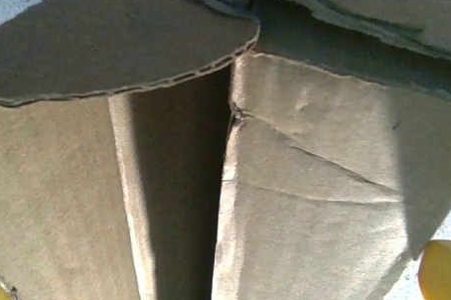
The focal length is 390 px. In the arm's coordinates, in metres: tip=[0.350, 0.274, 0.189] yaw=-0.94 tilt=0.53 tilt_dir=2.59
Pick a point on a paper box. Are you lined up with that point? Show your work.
Paper box: at (298, 174)
Spot straight below the gripper: (374, 10)
Error right in the picture ≈ 0.010 m, after correcting for the viewing angle (in raw pixels, the point is left of the landing spot)
Error up in the picture ≈ 0.022 m, after correcting for the viewing angle (in raw pixels, the point is below the landing spot)
Picture right, in the arm's axes = (cos(yaw), sin(yaw)) = (cos(-0.94), sin(-0.94)) = (0.590, -0.808)
Picture up, in the arm's axes = (-sin(yaw), cos(yaw)) = (0.808, 0.590)
Move = error right × picture right + error up × picture up = 0.010 × (0.590, -0.808) + 0.022 × (0.808, 0.590) = (0.024, 0.005) m
Target = tip + move = (0.350, 0.274) + (0.024, 0.005) = (0.374, 0.279) m
Length of the move = √(0.024² + 0.005²) = 0.025 m
Lined up (within 0.02 m)? 0.025 ≥ 0.02, so no
